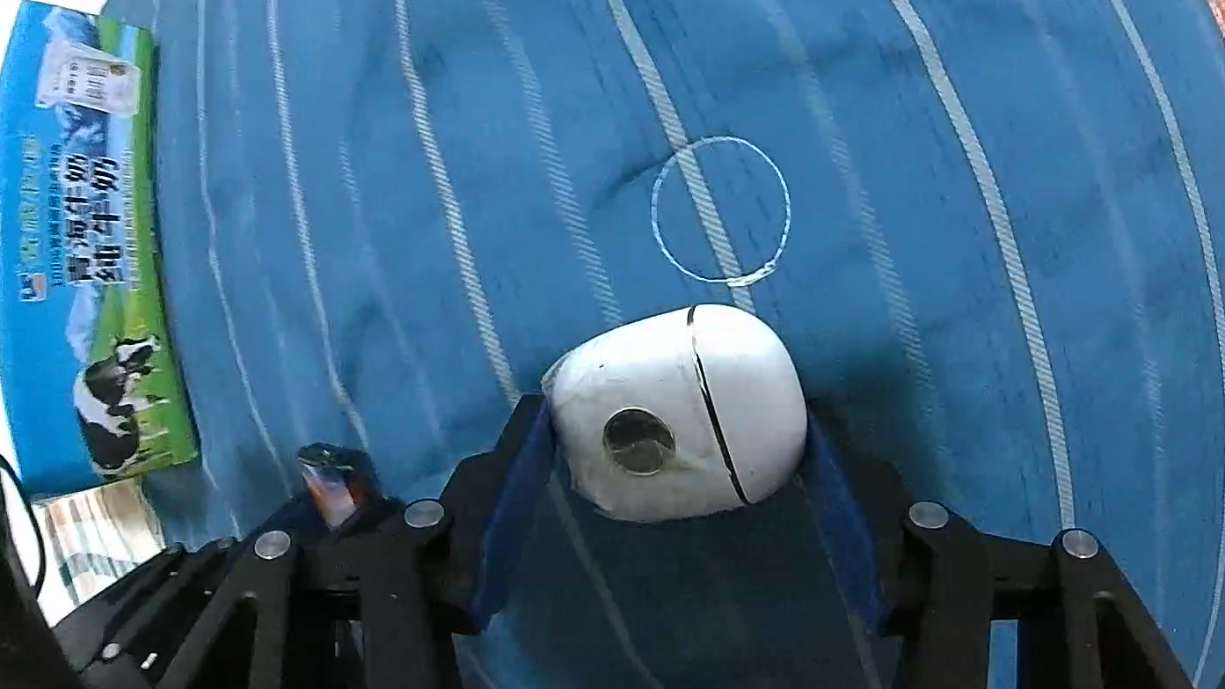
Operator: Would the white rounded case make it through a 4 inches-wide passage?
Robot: Yes
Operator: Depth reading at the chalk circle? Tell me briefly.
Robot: Along the camera's viewing axis, the chalk circle is 5.4 inches out.
